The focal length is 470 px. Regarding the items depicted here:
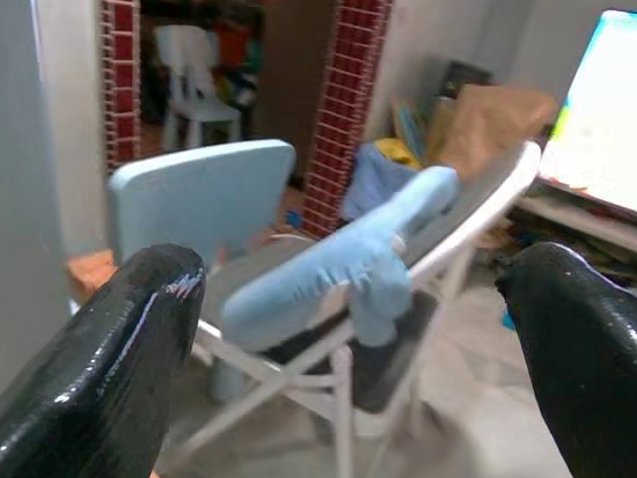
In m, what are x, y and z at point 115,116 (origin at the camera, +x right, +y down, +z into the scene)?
(-0.394, -0.238, 0.905)

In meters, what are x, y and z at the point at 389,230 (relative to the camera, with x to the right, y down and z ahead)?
(0.086, -0.010, 0.567)

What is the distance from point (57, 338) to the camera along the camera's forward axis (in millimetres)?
66

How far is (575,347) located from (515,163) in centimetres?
54.3

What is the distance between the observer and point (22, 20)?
0.400 meters

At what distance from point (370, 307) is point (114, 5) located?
722mm

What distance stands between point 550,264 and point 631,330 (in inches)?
0.82

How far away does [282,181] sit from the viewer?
2.958 ft

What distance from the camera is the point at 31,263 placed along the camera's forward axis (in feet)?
1.581

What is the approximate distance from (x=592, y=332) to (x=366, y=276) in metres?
0.448

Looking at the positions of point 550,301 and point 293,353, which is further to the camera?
point 293,353

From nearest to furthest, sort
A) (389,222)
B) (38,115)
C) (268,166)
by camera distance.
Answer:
(38,115), (389,222), (268,166)

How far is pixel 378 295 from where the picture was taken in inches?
20.10

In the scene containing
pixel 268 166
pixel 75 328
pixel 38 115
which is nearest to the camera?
pixel 75 328

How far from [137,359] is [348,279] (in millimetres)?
457

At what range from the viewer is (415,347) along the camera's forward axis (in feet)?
2.541

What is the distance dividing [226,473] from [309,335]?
463 millimetres

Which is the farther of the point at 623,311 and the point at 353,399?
the point at 353,399

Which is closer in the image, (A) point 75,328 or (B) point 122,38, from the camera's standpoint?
(A) point 75,328

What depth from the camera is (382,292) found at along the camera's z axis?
0.508m

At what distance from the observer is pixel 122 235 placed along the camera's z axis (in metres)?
0.634

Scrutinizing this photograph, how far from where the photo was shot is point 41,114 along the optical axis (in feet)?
1.443

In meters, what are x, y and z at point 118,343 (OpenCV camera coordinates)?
(-0.027, 0.014, 0.064)
